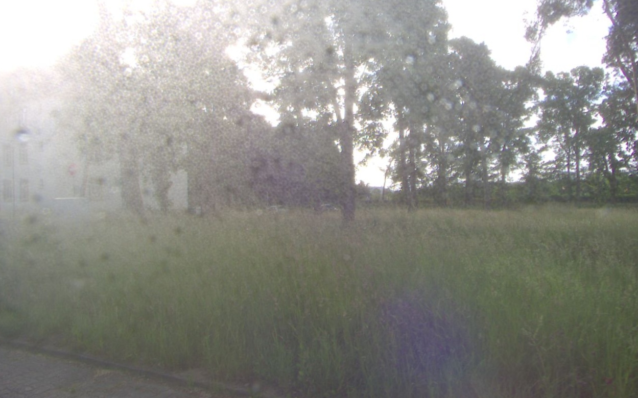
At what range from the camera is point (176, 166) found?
27.2 m

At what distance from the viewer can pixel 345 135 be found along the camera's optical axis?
20391 mm

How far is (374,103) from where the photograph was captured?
23492 millimetres

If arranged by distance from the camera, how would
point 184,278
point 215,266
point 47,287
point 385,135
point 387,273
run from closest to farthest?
point 387,273, point 184,278, point 215,266, point 47,287, point 385,135

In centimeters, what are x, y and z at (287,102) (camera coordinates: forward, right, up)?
(2262, -139, 414)

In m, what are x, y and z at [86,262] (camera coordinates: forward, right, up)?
(6.29, -2.88, -0.76)

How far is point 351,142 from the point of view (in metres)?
20.4

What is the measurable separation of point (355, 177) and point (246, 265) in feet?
52.3

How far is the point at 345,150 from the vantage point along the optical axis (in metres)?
20.3

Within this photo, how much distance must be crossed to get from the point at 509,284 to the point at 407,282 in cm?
89

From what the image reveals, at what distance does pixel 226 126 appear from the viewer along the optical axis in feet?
89.1

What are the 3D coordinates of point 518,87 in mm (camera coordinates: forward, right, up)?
(7664, 3069, 1651)

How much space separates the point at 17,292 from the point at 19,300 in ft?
1.34

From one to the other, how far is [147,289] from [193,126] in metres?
22.8

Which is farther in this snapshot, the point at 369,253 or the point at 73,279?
the point at 73,279

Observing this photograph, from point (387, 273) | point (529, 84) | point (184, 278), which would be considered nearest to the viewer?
point (387, 273)

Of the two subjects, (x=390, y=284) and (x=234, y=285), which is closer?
(x=390, y=284)

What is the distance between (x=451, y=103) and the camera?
1911 inches

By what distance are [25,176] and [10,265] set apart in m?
50.8

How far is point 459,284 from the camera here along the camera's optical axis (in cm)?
402

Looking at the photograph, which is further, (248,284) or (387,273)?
(248,284)

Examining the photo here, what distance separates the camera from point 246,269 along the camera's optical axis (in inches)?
185

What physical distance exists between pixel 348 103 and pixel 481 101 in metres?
32.7
